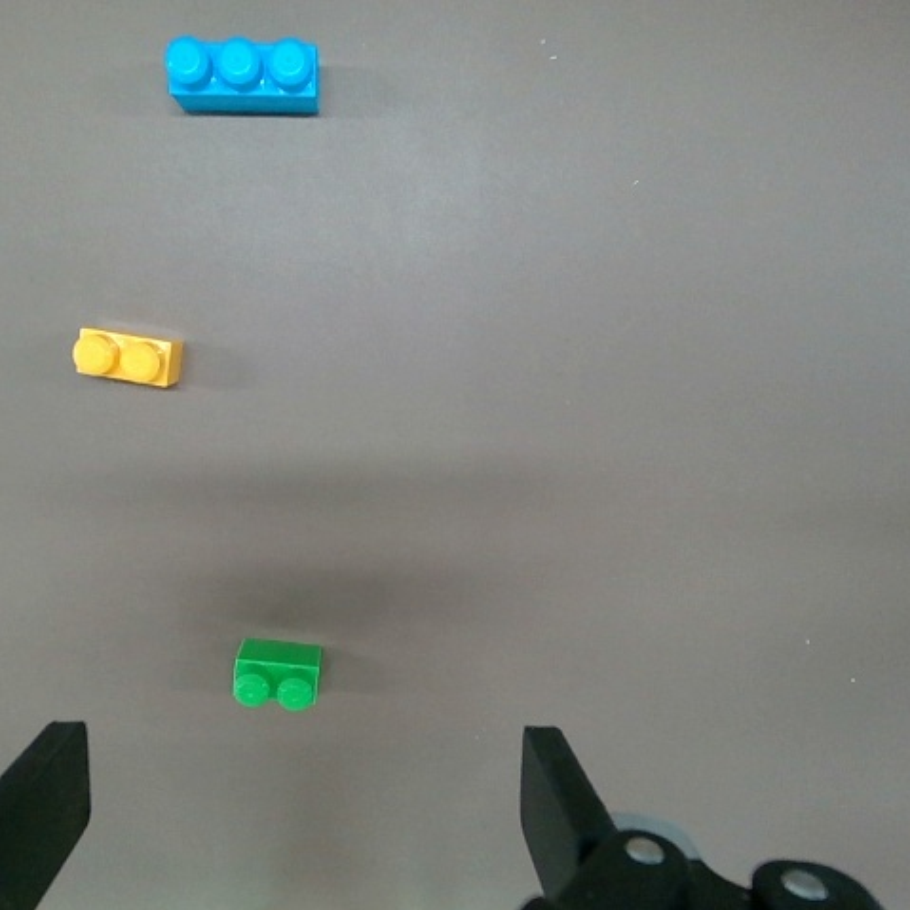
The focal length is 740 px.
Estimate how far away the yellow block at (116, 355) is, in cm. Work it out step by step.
True size ≈ 7.1 cm
Edge pixels: (73, 349), (180, 365)
Apparent size = √((180 - 73)² + (365 - 349)²) = 108 px
Distance from the camera = focal length · true size / apparent size = 740 · 7.1 / 108 = 48.6 cm
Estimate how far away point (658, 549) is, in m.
0.57
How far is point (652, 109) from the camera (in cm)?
50.3
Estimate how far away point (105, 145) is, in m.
0.51
